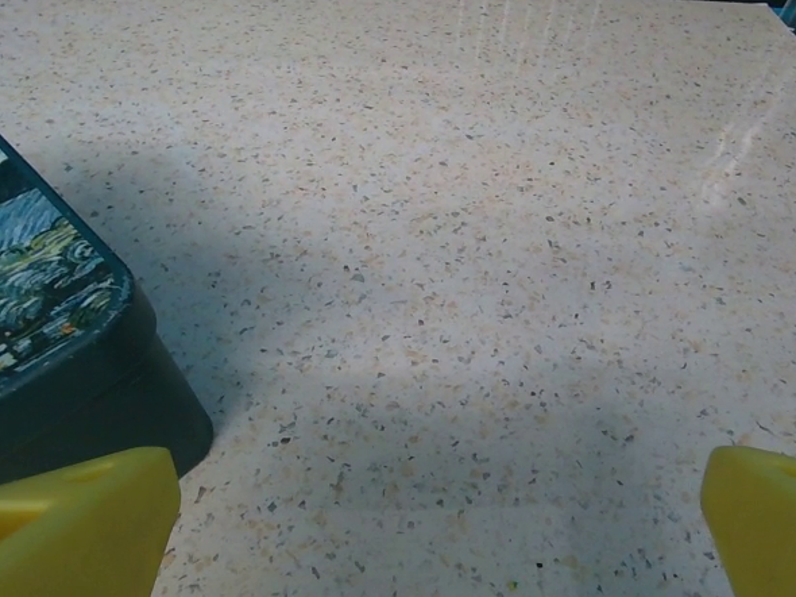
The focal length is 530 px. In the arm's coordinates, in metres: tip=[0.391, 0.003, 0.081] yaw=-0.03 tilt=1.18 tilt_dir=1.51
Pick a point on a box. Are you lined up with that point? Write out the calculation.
Box: pixel (58, 341)
Where the gripper would land if lowered vertically: (419, 568)
Offset right in the image ≈ -0.074 m
Offset up in the image ≈ 0.022 m
Image right, in the arm's axes = (cos(yaw), sin(yaw)) = (cos(-0.03), sin(-0.03)) = (1.000, -0.030)
Image up, in the arm's axes = (-sin(yaw), cos(yaw)) = (0.030, 1.000)
Move = offset right × image right + offset up × image up = -0.074 × (1.000, -0.030) + 0.022 × (0.030, 1.000) = (-0.073, 0.024) m
Goal = tip + move = (0.391, 0.003) + (-0.073, 0.024) = (0.318, 0.027) m
Length of the move = √((-0.073)² + 0.024²) = 0.077 m
Lined up (within 0.02 m)? 0.077 ≥ 0.02, so no
